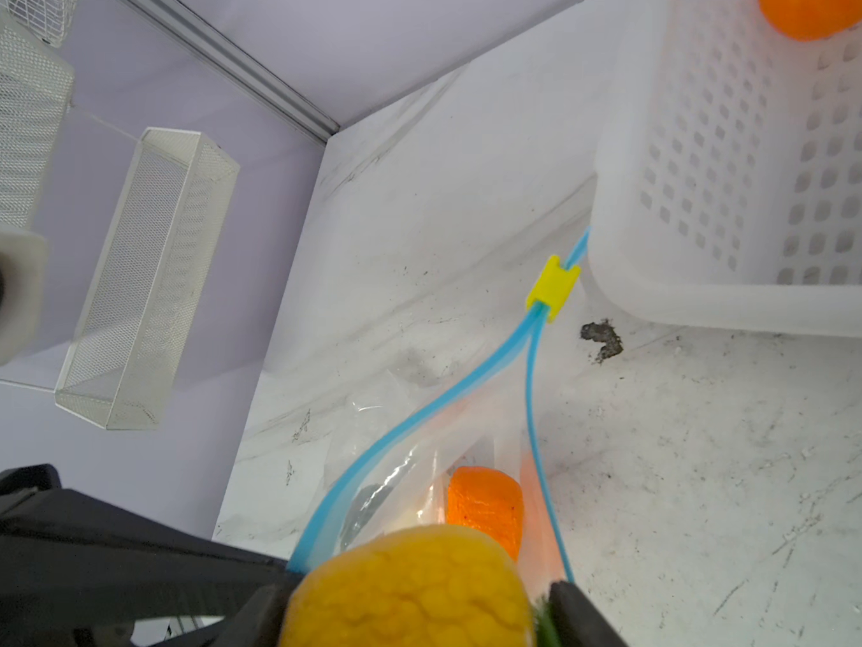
<question>From the middle of the image, which direction, left or right, should a sideways sweep go so that it meets the orange ball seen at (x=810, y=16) on its way to the border?</question>
<answer>Right</answer>
<question>In a left-right mirrored copy of this photo, which side shows the orange ball, right or left?</question>
<answer>Left</answer>
